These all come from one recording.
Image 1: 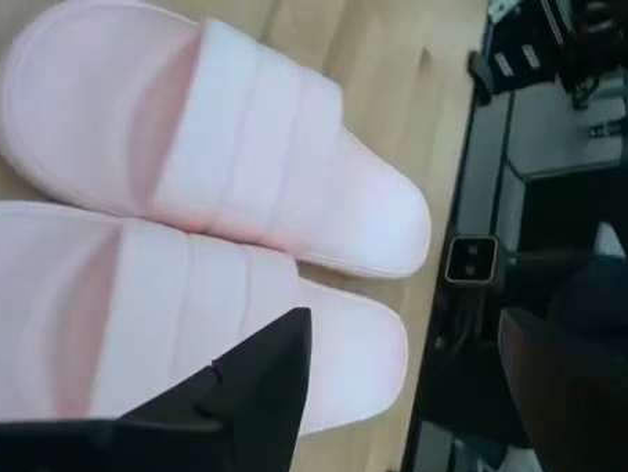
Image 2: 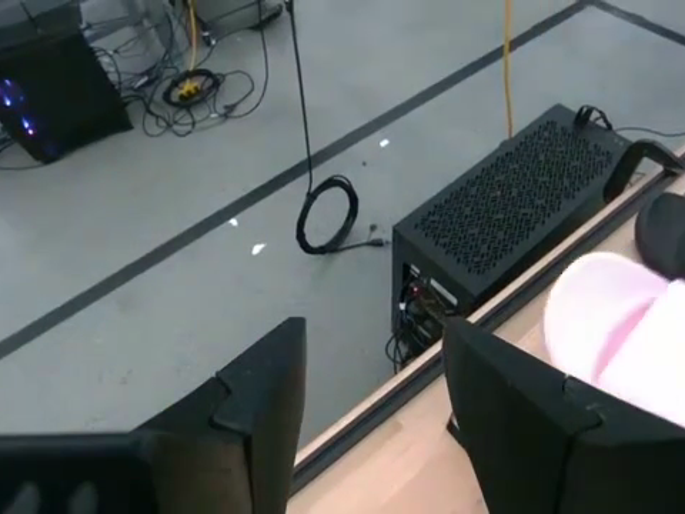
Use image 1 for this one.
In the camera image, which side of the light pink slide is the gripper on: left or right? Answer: right
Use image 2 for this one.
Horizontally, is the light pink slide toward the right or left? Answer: right
